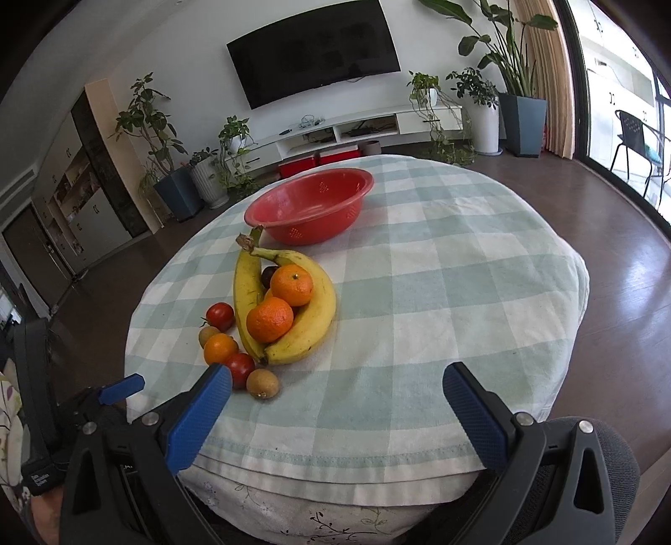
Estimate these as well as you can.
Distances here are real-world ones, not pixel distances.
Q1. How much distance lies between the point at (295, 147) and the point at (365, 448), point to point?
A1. 97.4in

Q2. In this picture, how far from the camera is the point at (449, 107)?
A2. 57.3in

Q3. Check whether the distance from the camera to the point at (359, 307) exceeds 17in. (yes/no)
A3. No

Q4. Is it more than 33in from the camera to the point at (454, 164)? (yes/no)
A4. Yes

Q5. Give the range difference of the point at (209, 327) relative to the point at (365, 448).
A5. 4.1in

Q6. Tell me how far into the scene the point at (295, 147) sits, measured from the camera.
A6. 83.1in

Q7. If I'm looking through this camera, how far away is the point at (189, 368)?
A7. 8.6in

